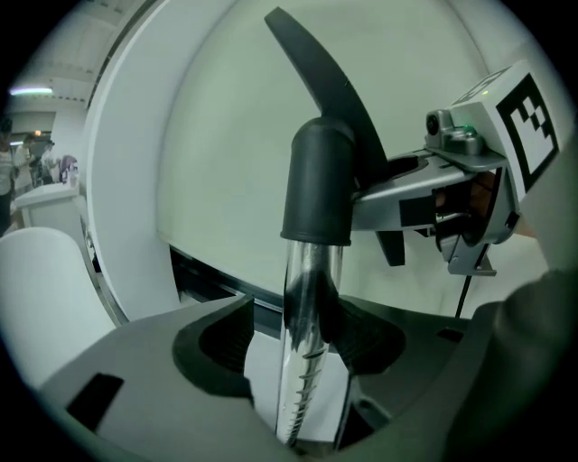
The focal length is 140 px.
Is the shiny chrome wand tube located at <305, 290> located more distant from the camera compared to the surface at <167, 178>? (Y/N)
N

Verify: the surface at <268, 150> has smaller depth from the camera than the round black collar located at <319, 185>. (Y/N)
N

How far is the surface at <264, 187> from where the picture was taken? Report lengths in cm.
Somewhere near 20.4 cm.

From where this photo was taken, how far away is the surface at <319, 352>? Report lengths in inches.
Somewhere near 2.5 in.

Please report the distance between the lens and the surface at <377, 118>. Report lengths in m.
0.142 m or so.

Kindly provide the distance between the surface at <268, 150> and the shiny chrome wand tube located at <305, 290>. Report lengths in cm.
It comes to 20.2 cm.

